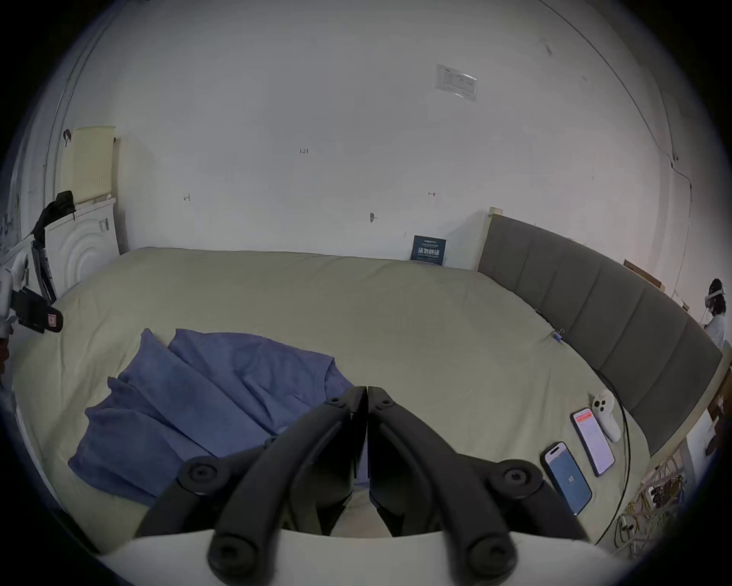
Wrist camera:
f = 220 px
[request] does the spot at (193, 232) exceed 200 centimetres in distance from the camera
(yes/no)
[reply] no
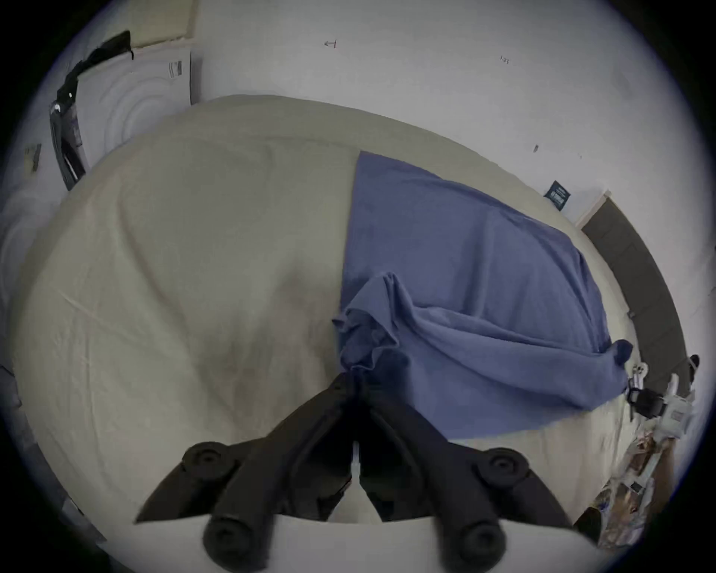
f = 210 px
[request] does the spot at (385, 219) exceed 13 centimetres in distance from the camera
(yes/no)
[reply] yes
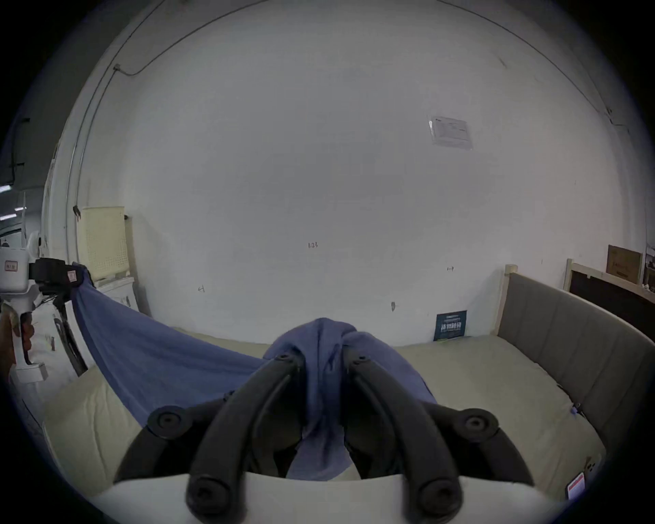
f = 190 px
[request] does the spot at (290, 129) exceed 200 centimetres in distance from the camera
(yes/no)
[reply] no
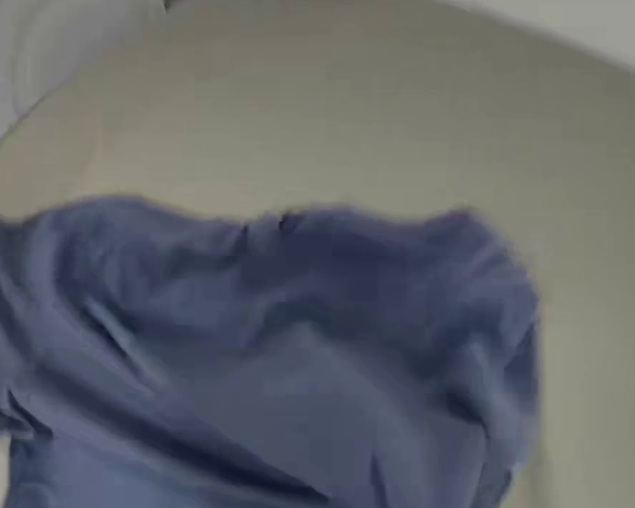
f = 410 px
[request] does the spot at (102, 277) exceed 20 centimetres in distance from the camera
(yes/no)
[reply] yes
